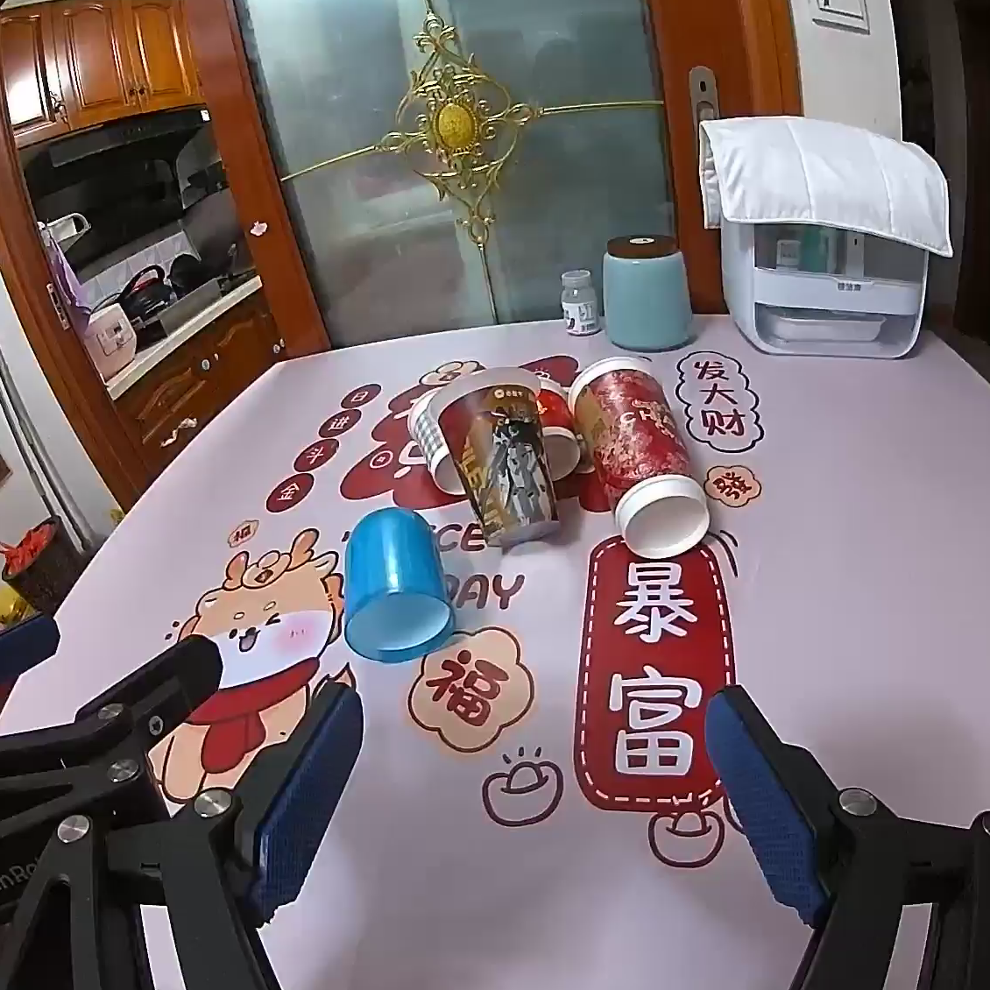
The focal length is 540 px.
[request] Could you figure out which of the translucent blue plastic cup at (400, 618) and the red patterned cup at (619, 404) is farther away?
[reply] The red patterned cup.
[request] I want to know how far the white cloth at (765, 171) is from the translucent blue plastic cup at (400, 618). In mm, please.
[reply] ~562 mm.
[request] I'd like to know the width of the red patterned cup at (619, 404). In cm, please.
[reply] ~6.7 cm.
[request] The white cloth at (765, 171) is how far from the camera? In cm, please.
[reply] ~42.1 cm.
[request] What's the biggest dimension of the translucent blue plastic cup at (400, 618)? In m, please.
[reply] ~0.109 m.
